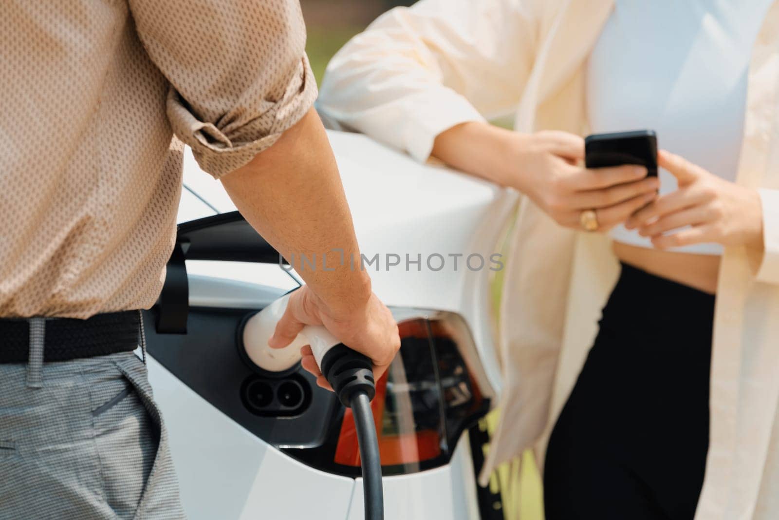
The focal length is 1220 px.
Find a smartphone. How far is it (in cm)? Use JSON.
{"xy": [622, 149], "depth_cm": 126.7}
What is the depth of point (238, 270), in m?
1.084
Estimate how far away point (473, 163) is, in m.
1.394
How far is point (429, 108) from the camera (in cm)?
140.5
